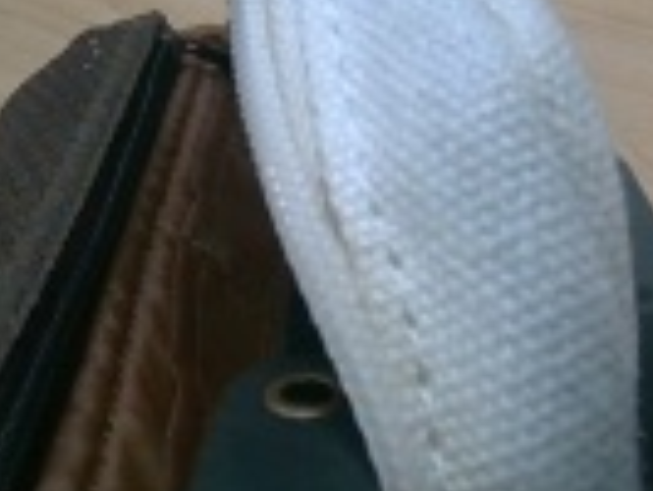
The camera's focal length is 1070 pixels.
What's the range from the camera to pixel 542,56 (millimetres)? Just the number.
75
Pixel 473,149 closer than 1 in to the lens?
No.
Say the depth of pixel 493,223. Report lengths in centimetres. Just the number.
7.1
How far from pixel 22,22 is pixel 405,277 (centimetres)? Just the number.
36.6
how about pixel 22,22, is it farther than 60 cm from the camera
No.
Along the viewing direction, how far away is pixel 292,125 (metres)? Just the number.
0.072
